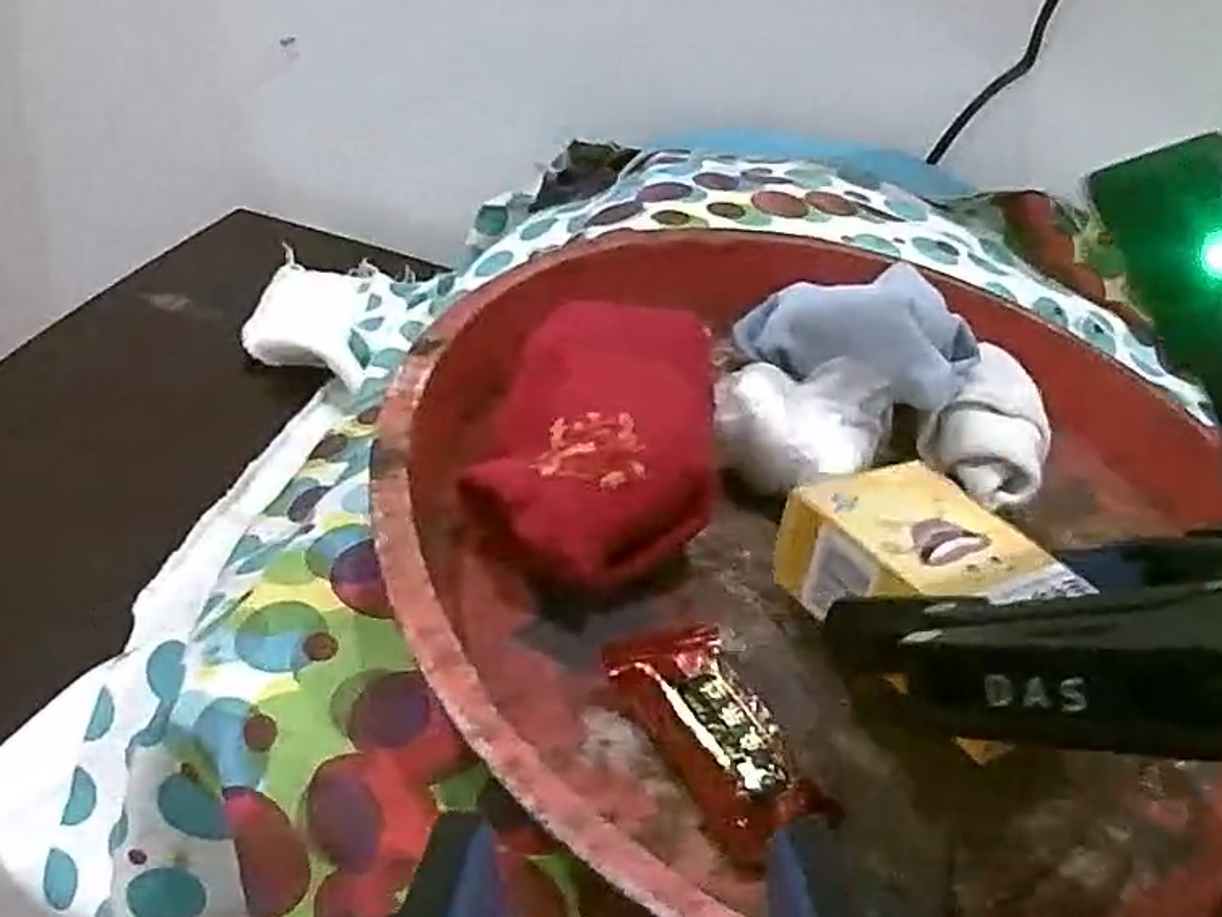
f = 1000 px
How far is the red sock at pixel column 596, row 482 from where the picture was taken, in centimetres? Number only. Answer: 24.7
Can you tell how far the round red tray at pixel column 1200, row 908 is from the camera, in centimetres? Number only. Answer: 23.0
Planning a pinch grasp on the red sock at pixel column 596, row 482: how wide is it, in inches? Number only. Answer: 2.6
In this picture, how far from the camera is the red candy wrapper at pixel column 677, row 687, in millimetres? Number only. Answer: 230
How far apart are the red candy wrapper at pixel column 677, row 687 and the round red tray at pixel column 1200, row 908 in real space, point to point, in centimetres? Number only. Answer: 15.9
